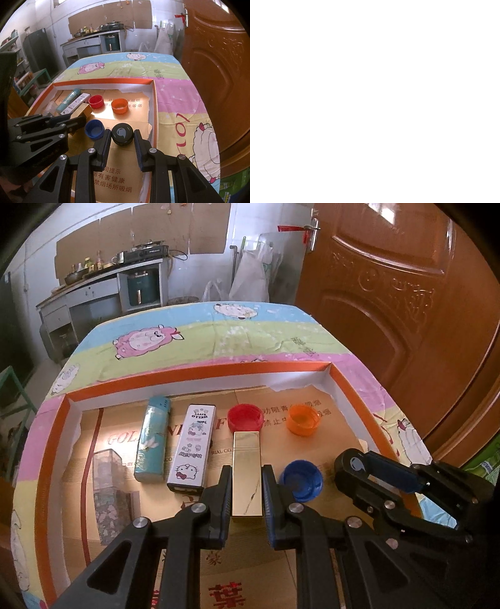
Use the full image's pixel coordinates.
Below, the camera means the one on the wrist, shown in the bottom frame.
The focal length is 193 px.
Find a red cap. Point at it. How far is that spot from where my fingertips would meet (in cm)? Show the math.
Where the fingertips would meet: pixel (248, 471), depth ≈ 13.1 cm
Red cap: pixel (246, 417), depth ≈ 16.1 cm
Forward = object depth − fingertip depth = 16.1 − 13.1 = 3.0 cm
Right of the fingertips ≈ -0.2 cm
Down from the fingertips ≈ -3.8 cm
Total distance = √(forward² + right² + down²) = √(3.0² + (-0.2)² + (-3.8)²) = 4.8 cm
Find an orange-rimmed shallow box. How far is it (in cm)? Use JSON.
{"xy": [200, 370], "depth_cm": 16.9}
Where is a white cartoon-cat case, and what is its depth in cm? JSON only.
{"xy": [192, 450], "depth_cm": 13.1}
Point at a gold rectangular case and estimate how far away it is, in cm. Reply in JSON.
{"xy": [247, 453], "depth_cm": 12.3}
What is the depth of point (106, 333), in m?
0.28
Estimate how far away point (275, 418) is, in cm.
17.5
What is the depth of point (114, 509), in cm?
8.9
